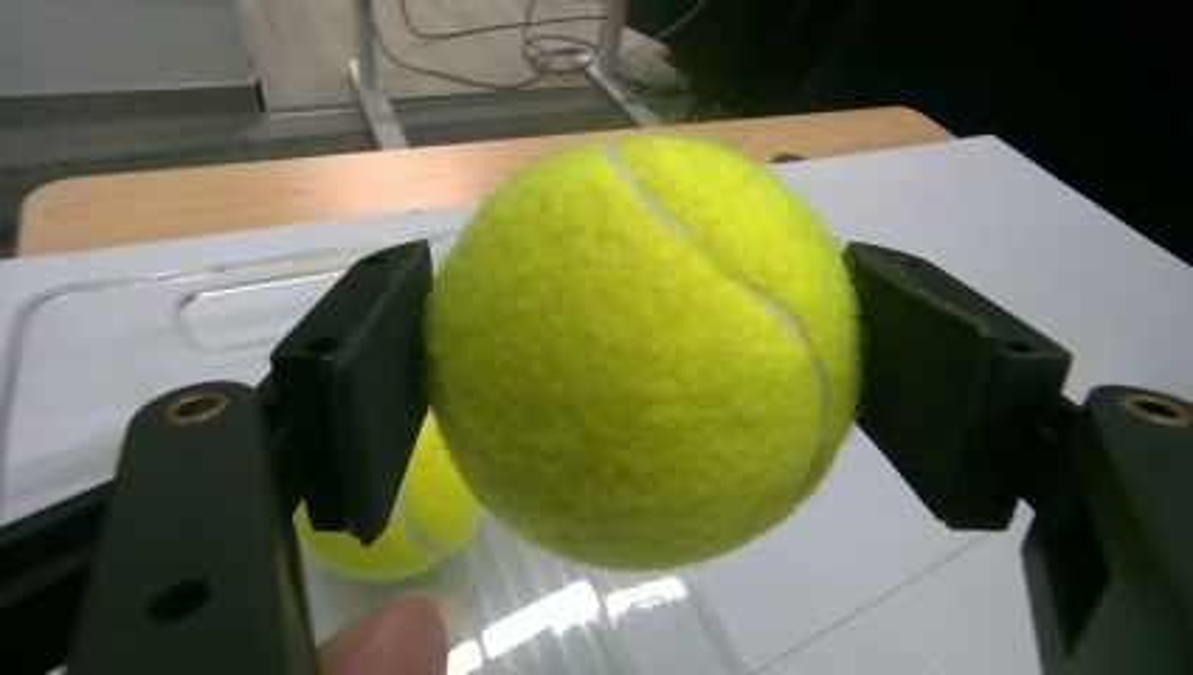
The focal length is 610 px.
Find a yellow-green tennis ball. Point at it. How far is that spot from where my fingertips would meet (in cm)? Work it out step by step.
Where the fingertips would meet: pixel (622, 311), depth ≈ 10.8 cm
Yellow-green tennis ball: pixel (642, 341), depth ≈ 6.3 cm
Ahead = object depth − fingertip depth = 6.3 − 10.8 = -4.5 cm
Right of the fingertips ≈ 0.0 cm
Down from the fingertips ≈ 0.5 cm
Straight-line distance = √(ahead² + right² + down²) = √((-4.5)² + 0.0² + 0.5²) = 4.5 cm
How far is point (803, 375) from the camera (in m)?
0.069
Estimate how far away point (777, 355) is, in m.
0.067
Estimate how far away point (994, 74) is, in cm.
126.3
